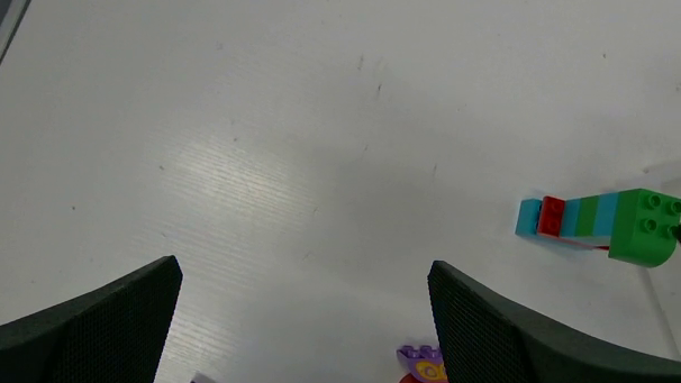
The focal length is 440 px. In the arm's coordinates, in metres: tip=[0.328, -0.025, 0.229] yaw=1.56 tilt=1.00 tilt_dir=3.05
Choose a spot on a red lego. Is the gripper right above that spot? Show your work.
Red lego: at (552, 206)
Going straight down, the gripper lands at: (282, 264)
Gap right in the image ≈ 0.217 m
Gap up in the image ≈ 0.048 m
Image right, in the arm's axes = (cos(yaw), sin(yaw)) = (cos(1.56), sin(1.56)) = (0.011, 1.000)
Image up, in the arm's axes = (-sin(yaw), cos(yaw)) = (-1.000, 0.011)
Move = gap right · image right + gap up · image up = 0.217 · (0.011, 1.000) + 0.048 · (-1.000, 0.011) = (-0.046, 0.218) m
Target = tip + move = (0.328, -0.025) + (-0.046, 0.218) = (0.282, 0.193) m
Length of the move = √((-0.046)² + 0.218²) = 0.223 m
Lined up (within 0.02 m)? 0.223 ≥ 0.02, so no
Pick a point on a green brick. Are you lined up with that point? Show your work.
Green brick: at (647, 213)
Going straight down, the gripper lands at: (282, 264)
Gap right in the image ≈ 0.232 m
Gap up in the image ≈ 0.034 m
Image right, in the arm's axes = (cos(yaw), sin(yaw)) = (cos(1.56), sin(1.56)) = (0.011, 1.000)
Image up, in the arm's axes = (-sin(yaw), cos(yaw)) = (-1.000, 0.011)
Move = gap right · image right + gap up · image up = 0.232 · (0.011, 1.000) + 0.034 · (-1.000, 0.011) = (-0.031, 0.232) m
Target = tip + move = (0.328, -0.025) + (-0.031, 0.232) = (0.297, 0.207) m
Length of the move = √((-0.031)² + 0.232²) = 0.234 m
Lined up (within 0.02 m)? 0.234 ≥ 0.02, so no
